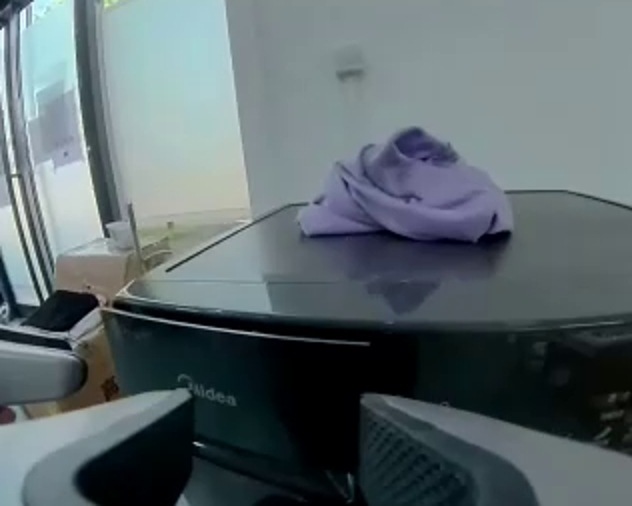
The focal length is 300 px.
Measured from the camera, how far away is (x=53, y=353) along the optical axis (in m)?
0.120

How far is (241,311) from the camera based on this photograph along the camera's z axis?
172 mm

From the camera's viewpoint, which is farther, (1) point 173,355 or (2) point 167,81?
(2) point 167,81

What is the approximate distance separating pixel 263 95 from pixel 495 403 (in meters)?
0.962

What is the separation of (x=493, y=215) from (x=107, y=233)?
176.4 centimetres

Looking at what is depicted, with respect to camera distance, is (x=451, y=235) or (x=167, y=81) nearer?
(x=451, y=235)

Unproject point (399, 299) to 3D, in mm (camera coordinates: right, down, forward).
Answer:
(47, 26, 170)

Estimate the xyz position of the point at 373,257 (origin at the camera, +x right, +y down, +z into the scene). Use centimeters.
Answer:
(4.6, 0.3, 24.4)

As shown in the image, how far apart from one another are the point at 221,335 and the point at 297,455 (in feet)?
0.287

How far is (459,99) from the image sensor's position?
80.6 cm

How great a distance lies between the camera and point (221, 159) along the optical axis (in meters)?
1.227

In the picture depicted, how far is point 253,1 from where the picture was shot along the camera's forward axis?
2.563ft

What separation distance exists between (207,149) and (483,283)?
128.8 cm

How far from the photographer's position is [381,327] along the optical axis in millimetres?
146

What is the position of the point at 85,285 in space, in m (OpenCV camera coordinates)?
(-0.911, 0.131, 0.993)

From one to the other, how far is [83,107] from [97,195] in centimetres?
48.8

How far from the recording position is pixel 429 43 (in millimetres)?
770

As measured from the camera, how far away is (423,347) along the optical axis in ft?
0.462

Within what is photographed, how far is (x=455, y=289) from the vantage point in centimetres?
17.3

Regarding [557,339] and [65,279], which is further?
[65,279]

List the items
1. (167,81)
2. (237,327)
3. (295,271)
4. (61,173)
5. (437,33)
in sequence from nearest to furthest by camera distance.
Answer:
(237,327), (295,271), (437,33), (167,81), (61,173)

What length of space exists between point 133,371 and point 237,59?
3.141 ft

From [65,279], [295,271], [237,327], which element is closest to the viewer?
[237,327]
